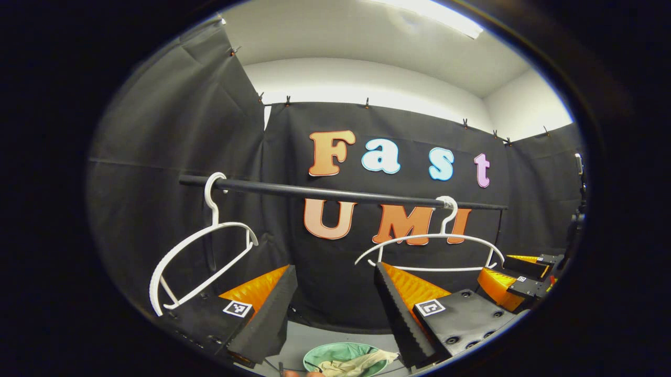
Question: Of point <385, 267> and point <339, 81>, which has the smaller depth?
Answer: point <385, 267>

